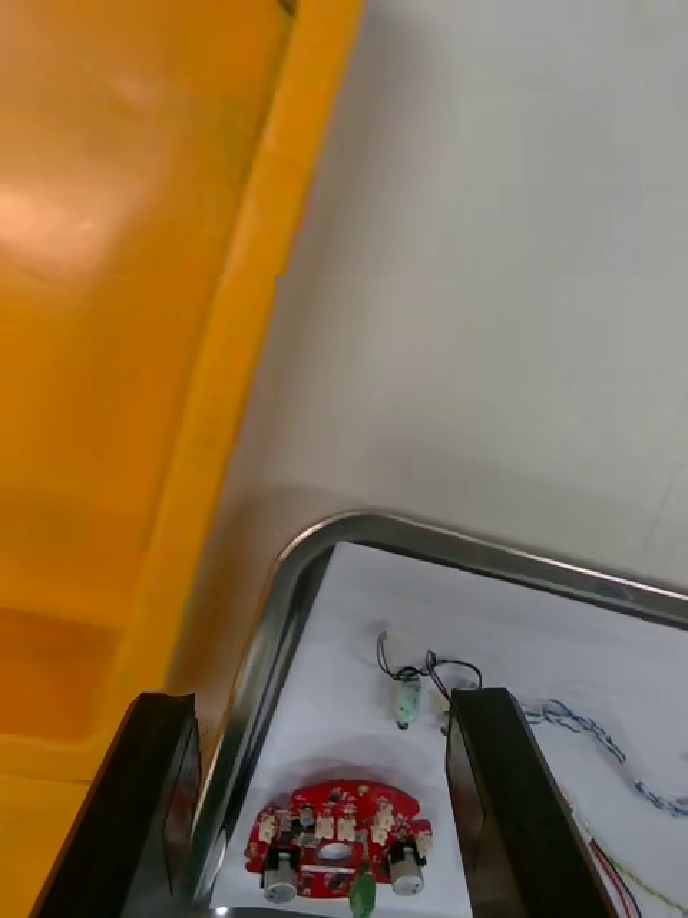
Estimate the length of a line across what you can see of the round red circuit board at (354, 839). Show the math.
Physical size ~ 9.1 cm
Edge pixels: (250, 839), (430, 839)
Size in pixels = 430 - 250 = 180 px
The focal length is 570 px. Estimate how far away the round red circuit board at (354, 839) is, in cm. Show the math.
Distance = focal length * physical size / size in pixels = 570 * 9.1 / 180 = 28.8 cm
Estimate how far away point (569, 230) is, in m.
0.242
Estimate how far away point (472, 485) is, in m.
0.261
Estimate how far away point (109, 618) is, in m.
0.248
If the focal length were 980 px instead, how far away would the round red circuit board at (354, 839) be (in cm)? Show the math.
Distance = focal length * physical size / size in pixels = 980 * 9.1 / 180 = 49.5 cm
